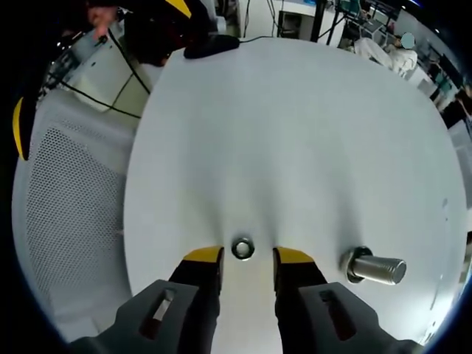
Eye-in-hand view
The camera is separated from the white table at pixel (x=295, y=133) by 15.2 cm.
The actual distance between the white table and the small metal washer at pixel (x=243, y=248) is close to 12.3 cm.
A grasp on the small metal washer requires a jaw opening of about 1.8 cm.
